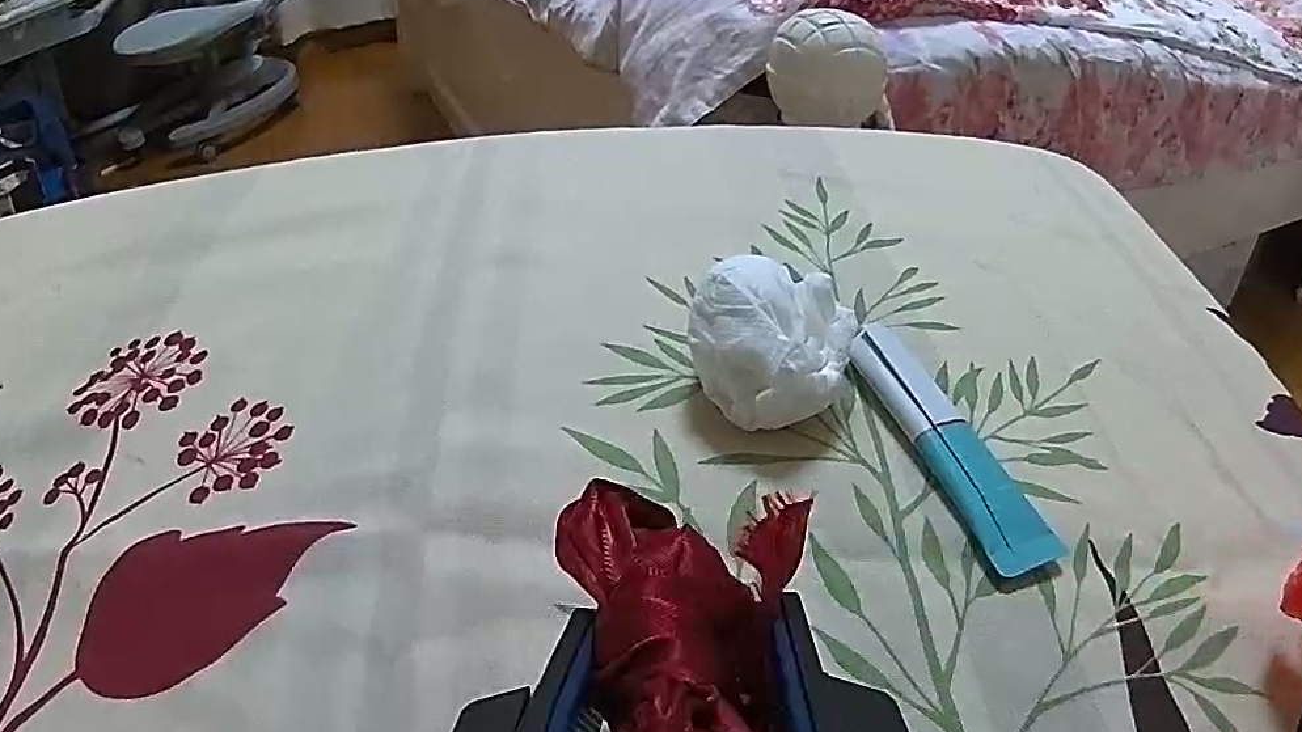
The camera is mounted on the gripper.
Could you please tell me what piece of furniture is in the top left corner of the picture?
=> A grey chair on wheels
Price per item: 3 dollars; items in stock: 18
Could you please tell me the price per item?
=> 3 dollars
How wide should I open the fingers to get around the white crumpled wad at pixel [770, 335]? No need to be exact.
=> Roughly 5 centimeters
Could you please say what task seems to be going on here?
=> A gripper seems to be picking up or moving a piece of shiny, dark red fabric.
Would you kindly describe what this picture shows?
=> A gripper is over a table with a plant-patterned cover and a few small items on it, with a bed and a chair in the background.
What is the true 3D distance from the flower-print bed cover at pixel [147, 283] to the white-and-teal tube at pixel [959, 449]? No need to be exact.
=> Roughly 32 centimeters
